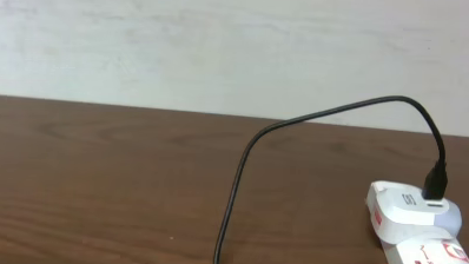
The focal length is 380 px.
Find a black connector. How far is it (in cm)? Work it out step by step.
Pixel: (436, 180)
Edge pixels: (431, 199), (441, 161)
Apparent span = sqrt((441 - 431)**2 + (199 - 161)**2) = 39 px
Actual span ~ 3.5 cm
Depth = focal length * actual span / apparent span = 380 * 3.5 / 39 = 34.1 cm
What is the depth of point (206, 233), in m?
0.369
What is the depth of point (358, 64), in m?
0.562
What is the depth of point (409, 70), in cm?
55.9
